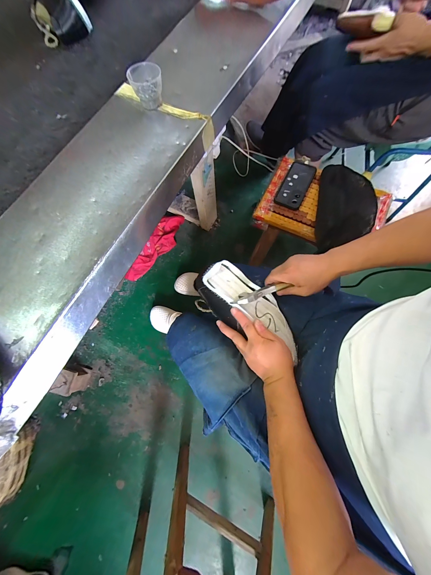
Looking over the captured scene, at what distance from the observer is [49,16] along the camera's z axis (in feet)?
1.766

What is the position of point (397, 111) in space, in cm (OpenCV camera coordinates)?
(54.1, -52.4, 62.5)

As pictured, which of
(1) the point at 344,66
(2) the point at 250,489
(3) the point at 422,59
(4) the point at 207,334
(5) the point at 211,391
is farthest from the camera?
(2) the point at 250,489

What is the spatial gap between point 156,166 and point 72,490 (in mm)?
1248

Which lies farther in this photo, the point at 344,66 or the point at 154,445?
the point at 154,445

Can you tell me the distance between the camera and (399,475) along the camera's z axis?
17.3cm

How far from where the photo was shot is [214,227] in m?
1.159

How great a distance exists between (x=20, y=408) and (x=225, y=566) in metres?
1.001

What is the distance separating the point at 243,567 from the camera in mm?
776

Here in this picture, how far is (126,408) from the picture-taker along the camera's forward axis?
0.935 metres

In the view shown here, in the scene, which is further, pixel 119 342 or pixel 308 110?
pixel 119 342

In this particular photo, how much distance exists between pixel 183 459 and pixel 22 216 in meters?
0.901

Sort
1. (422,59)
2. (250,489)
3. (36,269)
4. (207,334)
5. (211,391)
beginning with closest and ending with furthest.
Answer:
(36,269) → (211,391) → (207,334) → (422,59) → (250,489)

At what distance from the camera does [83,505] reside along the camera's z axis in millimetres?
838

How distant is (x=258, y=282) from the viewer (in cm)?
48.1

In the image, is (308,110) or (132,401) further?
(132,401)

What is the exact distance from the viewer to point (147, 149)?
41.1 cm

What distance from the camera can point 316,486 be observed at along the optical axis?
25.7 centimetres

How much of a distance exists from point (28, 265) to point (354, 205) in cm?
74.4

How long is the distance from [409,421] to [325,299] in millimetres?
282

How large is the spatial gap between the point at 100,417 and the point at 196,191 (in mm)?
1054

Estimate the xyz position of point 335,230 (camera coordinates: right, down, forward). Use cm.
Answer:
(32.2, -15.4, 56.6)

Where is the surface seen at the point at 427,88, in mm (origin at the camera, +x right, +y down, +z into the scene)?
(580, -546, 575)
